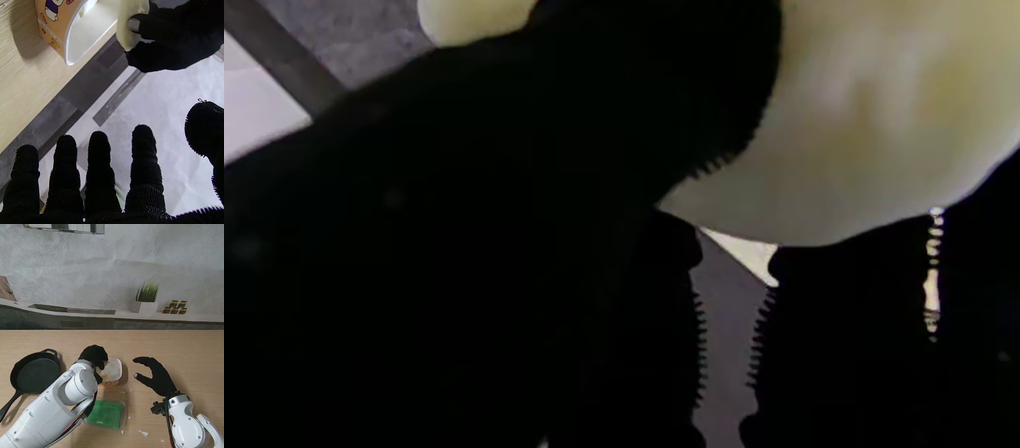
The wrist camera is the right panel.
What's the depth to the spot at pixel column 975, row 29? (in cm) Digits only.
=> 7.9
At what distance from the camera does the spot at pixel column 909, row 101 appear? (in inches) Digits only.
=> 3.2
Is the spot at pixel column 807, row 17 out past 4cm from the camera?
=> yep
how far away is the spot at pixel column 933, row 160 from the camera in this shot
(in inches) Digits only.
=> 3.3
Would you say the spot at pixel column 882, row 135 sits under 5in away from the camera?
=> yep
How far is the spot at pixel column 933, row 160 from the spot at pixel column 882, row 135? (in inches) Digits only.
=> 0.2
